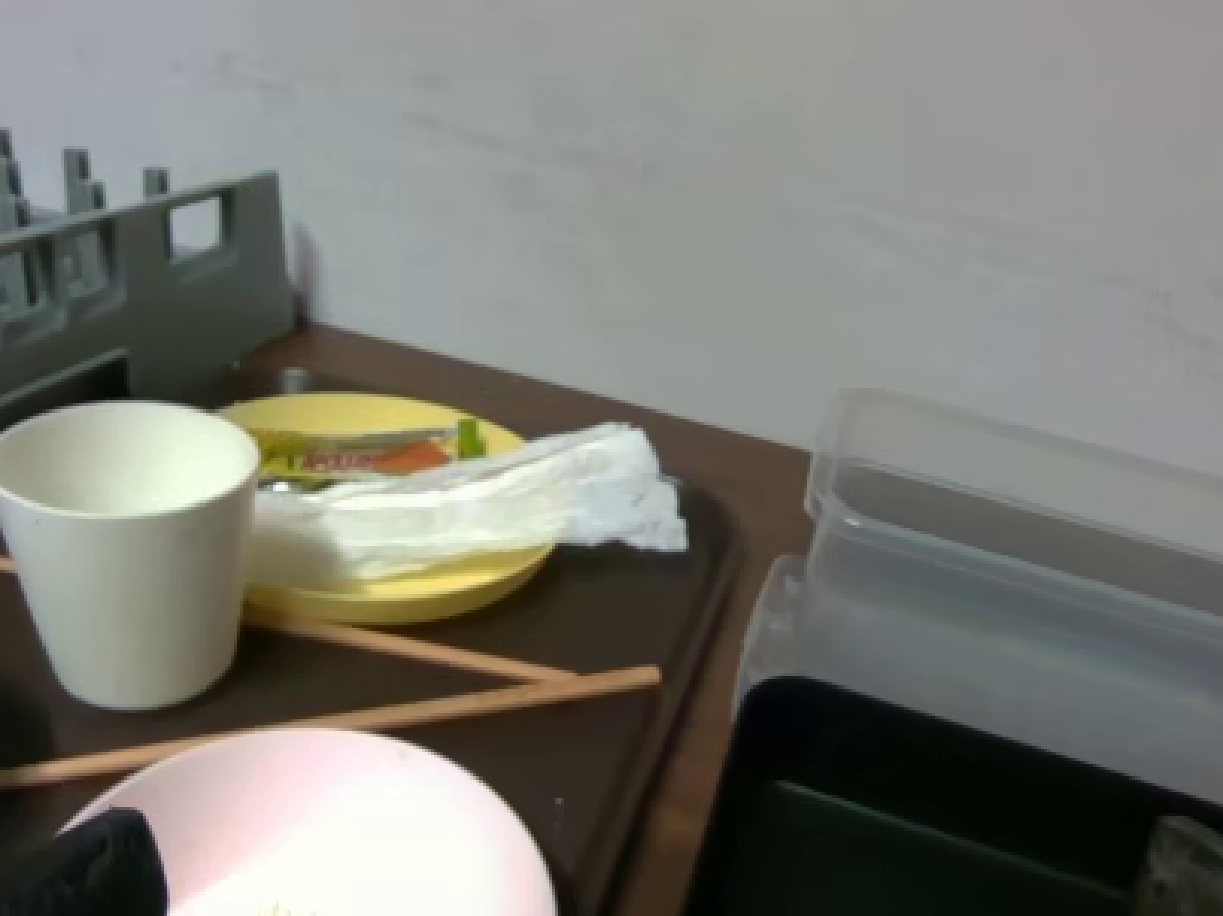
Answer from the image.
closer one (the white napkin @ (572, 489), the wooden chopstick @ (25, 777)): The wooden chopstick
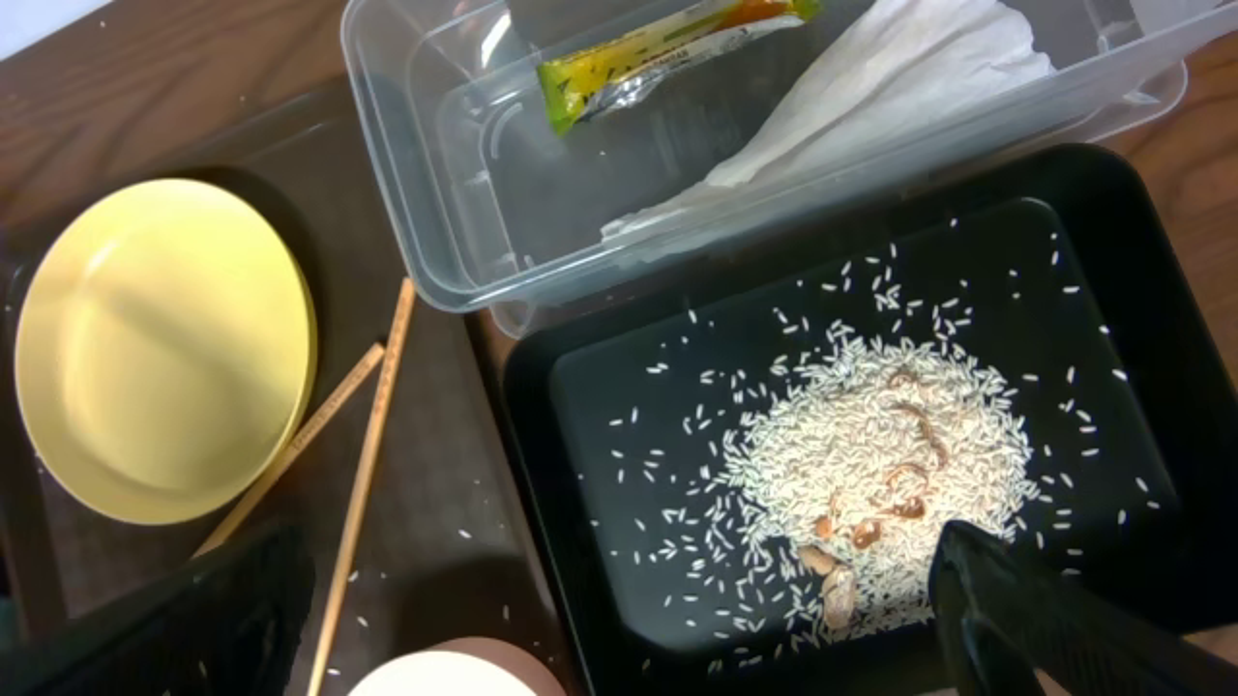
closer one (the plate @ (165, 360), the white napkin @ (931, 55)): The white napkin
